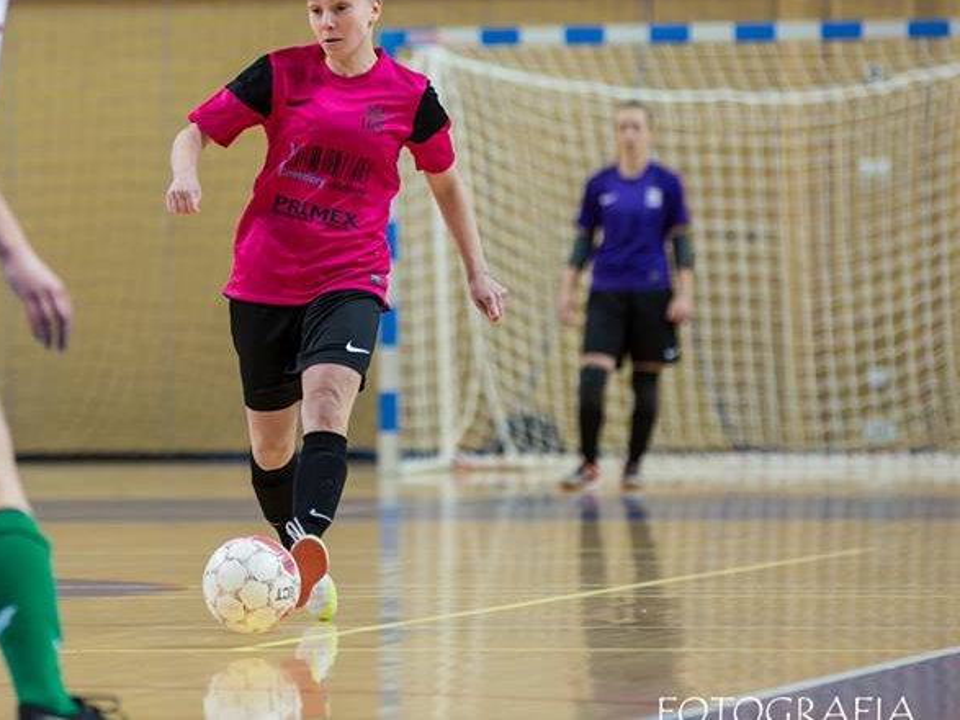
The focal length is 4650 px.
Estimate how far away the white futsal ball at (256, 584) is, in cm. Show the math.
Opposite edges: (201, 582), (300, 582)
Physical size ~ 25.7 cm
Apparent size = 300 - 201 = 99 px
Depth = focal length * physical size / apparent size = 4650 * 25.7 / 99 = 1207.1 cm
